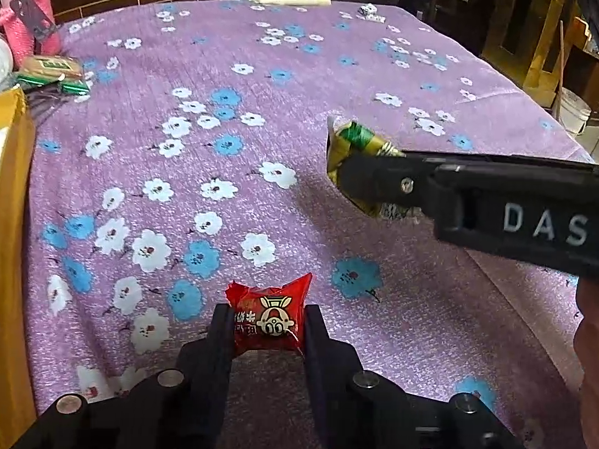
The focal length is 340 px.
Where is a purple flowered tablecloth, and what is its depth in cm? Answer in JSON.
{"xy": [214, 110], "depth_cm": 26.8}
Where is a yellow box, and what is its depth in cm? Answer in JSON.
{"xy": [6, 198], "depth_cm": 15.4}
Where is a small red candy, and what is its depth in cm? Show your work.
Pixel: (268, 313)
Endpoints: (269, 287), (276, 350)
Size in pixels = √((276 - 269)² + (350 - 287)²) = 63 px
True size ≈ 2.2 cm
Depth = focal length × true size / size in pixels = 340 × 2.2 / 63 = 11.9 cm
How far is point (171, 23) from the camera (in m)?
0.425
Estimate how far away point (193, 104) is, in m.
0.273
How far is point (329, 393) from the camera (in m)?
0.075
